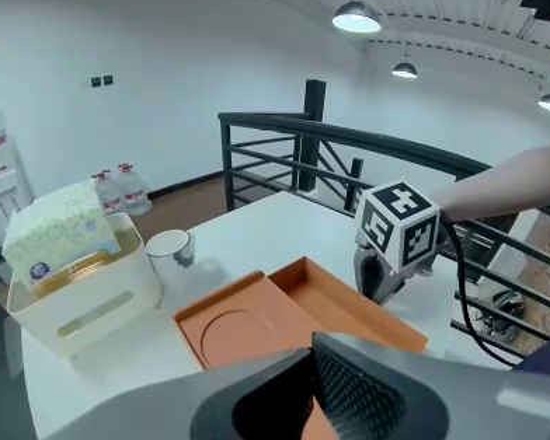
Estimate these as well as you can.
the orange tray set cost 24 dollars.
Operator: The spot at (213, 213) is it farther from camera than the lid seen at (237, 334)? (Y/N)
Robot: Y
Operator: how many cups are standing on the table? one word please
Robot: one
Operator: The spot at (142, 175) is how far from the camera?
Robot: About 226.2 centimetres
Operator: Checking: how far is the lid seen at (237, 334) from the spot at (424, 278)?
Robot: About 41.4 centimetres
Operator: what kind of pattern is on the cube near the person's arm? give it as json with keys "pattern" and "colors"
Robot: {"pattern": "blocky square markers", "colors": ["black", "white"]}
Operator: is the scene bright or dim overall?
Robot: it's bright, with the white table and walls clearly lit.
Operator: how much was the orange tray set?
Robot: it cost 24 dollars.
